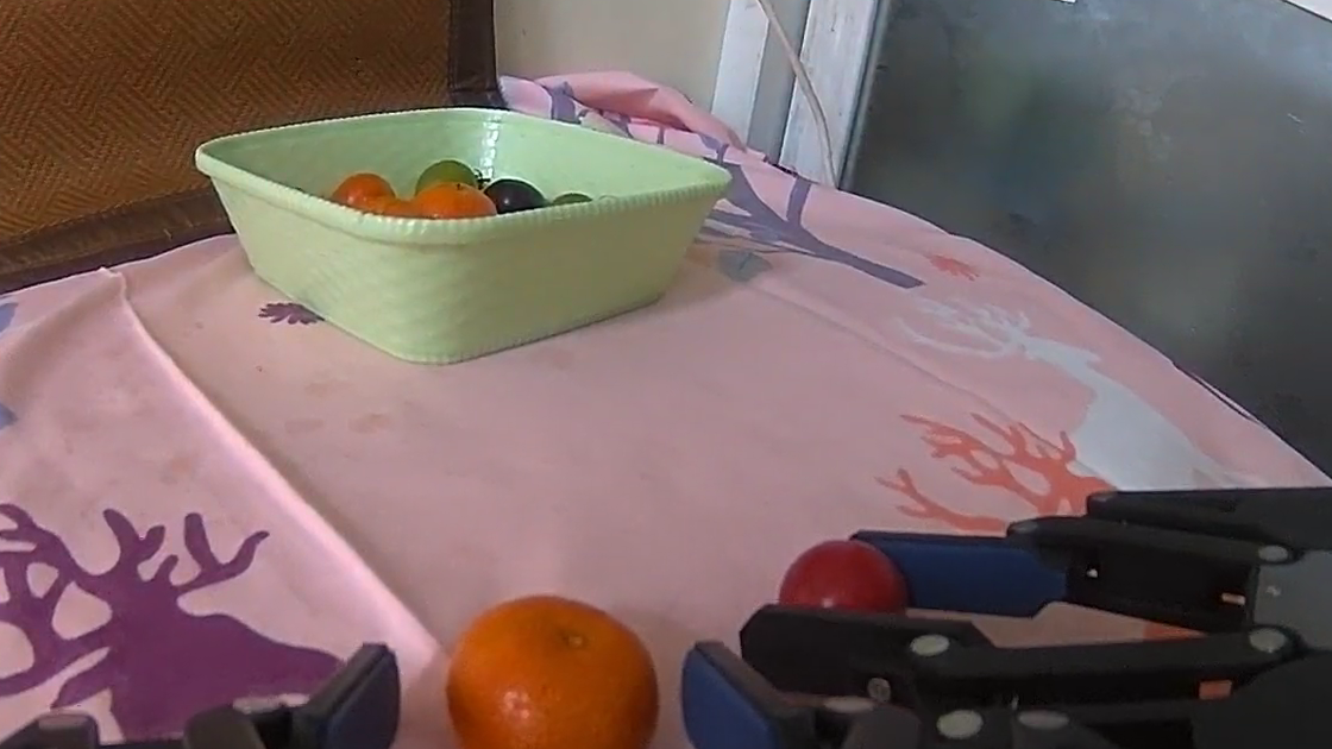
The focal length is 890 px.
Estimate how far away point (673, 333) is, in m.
0.325
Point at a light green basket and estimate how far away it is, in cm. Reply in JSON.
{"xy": [469, 288], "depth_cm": 26.6}
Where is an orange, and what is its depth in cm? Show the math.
Location: (548, 694)
Endpoints: (448, 709), (658, 686)
Size in pixels = √((658 − 448)² + (709 − 686)²) = 211 px
Physical size ≈ 3.5 cm
Distance from the camera = focal length × physical size / size in pixels = 890 × 3.5 / 211 = 14.8 cm
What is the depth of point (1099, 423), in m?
0.314
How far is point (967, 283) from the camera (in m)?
0.429
